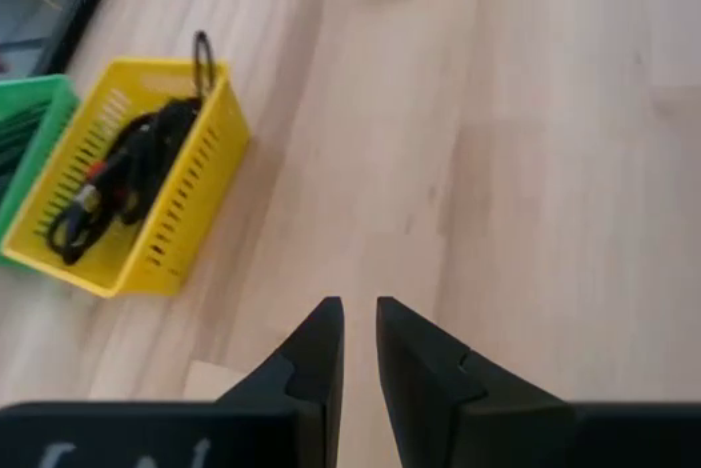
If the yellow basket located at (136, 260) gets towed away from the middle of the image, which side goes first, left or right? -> left
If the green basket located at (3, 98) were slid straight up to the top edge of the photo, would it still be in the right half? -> no
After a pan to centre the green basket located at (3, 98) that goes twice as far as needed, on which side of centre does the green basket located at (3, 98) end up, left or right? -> right
